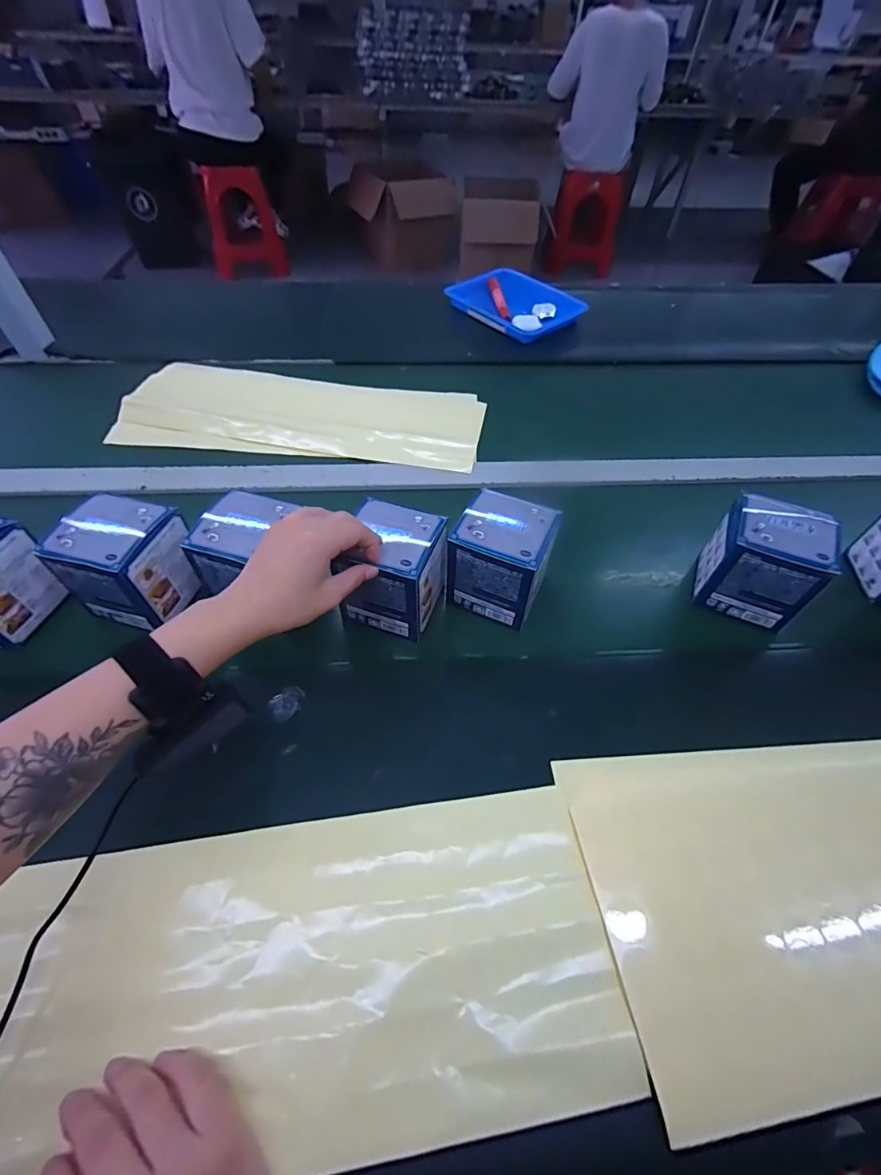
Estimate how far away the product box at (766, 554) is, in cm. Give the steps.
Endpoints: (708, 540), (829, 582)
Real size ≈ 12.5 cm
Apparent size = √((829 - 708)² + (582 - 540)²) = 128 px
Focal length ≈ 460 px
Distance = focal length · real size / apparent size = 460 · 12.5 / 128 = 44.9 cm
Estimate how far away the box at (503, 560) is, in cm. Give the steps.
Endpoints: (516, 497), (476, 615)
Real size ≈ 11.8 cm
Apparent size = √((516 - 476)² + (615 - 497)²) = 125 px
Distance = focal length · real size / apparent size = 460 · 11.8 / 125 = 43.4 cm
